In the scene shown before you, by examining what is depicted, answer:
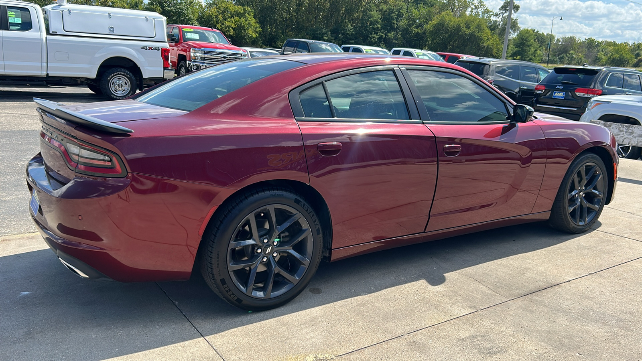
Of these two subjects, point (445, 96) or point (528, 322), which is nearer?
point (528, 322)

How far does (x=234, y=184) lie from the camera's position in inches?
112

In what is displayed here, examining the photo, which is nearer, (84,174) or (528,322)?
(84,174)

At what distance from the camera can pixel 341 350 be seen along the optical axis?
280 cm

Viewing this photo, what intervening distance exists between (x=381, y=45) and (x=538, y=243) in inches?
1963

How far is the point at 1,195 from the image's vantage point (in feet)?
16.5

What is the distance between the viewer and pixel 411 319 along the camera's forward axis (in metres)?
3.19

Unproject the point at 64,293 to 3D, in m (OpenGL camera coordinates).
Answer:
(-1.60, -0.71, -3.23)

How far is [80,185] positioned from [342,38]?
2034 inches

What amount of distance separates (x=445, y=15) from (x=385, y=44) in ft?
24.4

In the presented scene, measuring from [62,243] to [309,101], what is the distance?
5.40 feet

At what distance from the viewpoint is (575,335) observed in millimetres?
3100

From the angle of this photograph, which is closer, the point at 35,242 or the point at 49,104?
the point at 49,104

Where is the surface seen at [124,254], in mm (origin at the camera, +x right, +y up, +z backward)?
(-1036, -390, -2719)

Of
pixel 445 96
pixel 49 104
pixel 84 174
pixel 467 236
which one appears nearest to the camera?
pixel 84 174

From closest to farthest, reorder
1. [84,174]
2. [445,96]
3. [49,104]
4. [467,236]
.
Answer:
[84,174] → [49,104] → [445,96] → [467,236]

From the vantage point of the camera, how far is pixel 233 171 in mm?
2848

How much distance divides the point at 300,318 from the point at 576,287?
6.82 feet

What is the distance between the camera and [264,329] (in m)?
2.99

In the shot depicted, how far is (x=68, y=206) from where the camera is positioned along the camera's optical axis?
2.66m

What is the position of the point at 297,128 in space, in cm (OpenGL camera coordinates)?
(-14, 32, -313)

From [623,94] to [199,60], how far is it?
12389mm

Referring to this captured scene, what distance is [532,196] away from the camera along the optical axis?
14.5 ft
